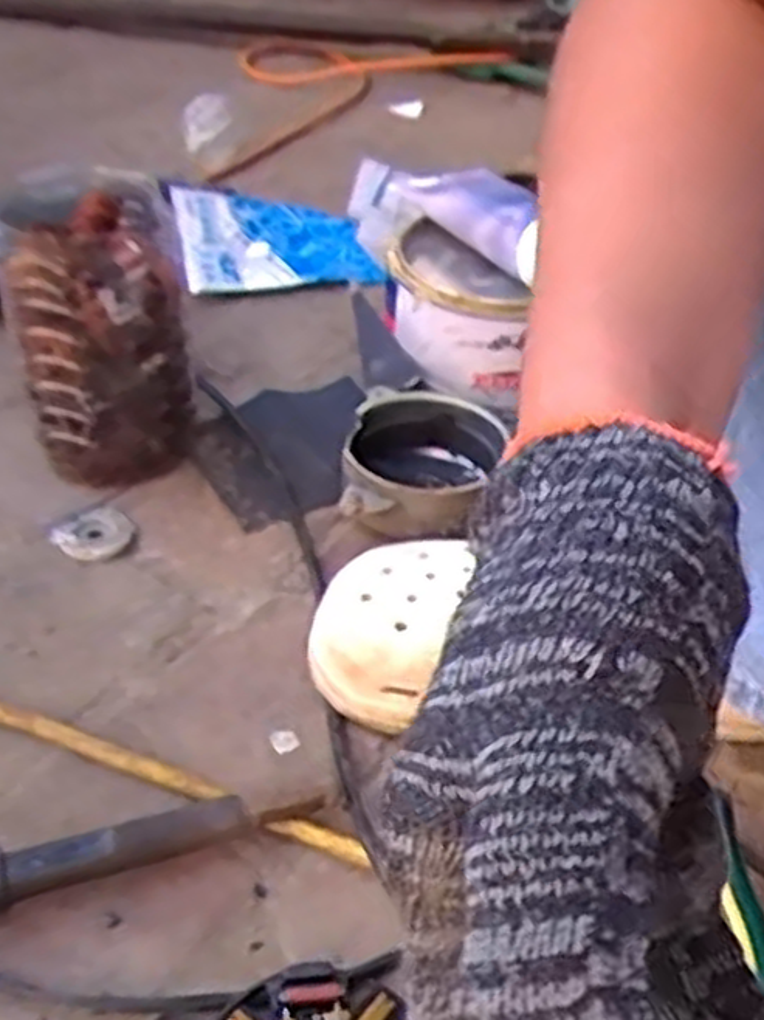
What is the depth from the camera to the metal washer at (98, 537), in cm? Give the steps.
Edges: (58, 549), (134, 522)
Real span across the line of sight ≈ 4.5 cm
Span in the image = sqrt((134 - 58)^2 + (549 - 522)^2) = 81 px
Focal length ≈ 1080 px
Depth = focal length * real span / span in the image = 1080 * 4.5 / 81 = 60.0 cm
